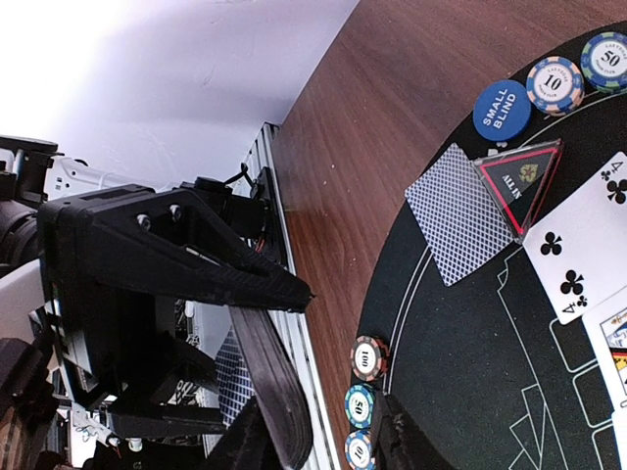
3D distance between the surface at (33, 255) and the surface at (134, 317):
5.7 centimeters
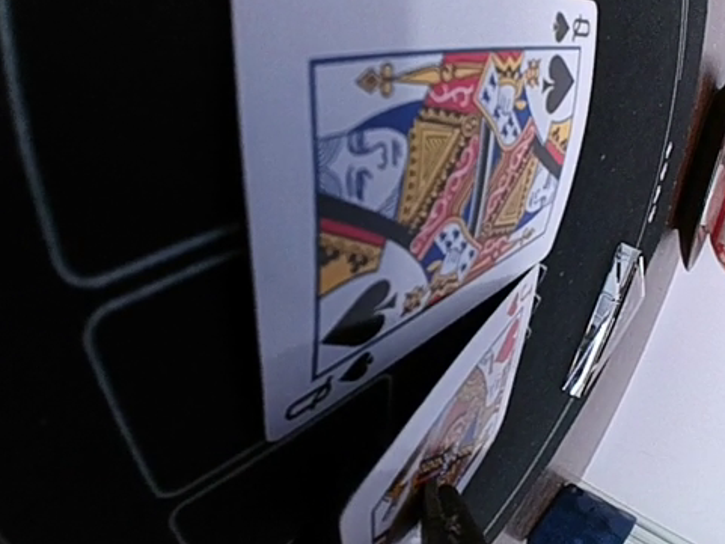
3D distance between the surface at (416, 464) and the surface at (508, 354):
4.2 centimeters
